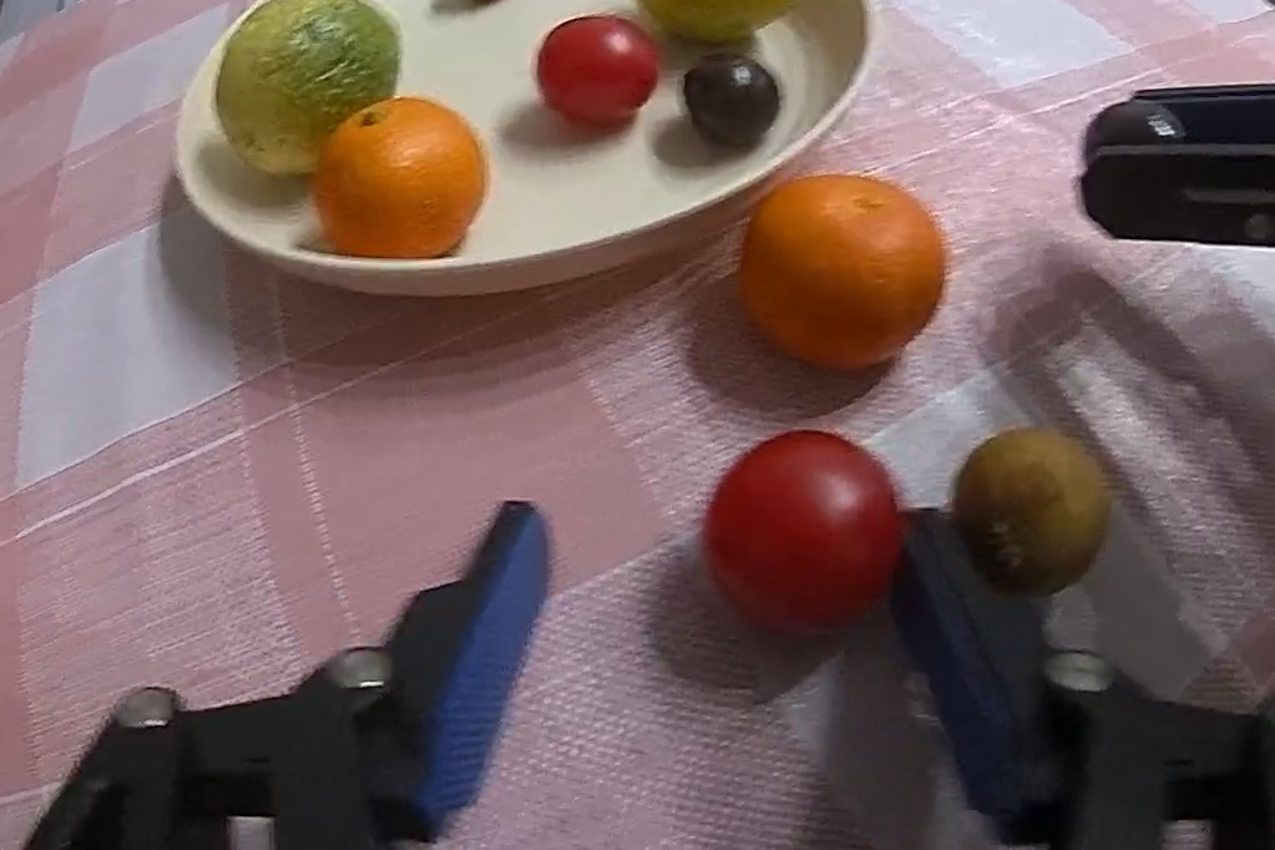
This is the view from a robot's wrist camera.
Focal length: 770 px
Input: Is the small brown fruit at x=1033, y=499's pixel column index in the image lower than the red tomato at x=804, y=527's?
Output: No
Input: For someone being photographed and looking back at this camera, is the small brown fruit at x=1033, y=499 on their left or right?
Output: Left
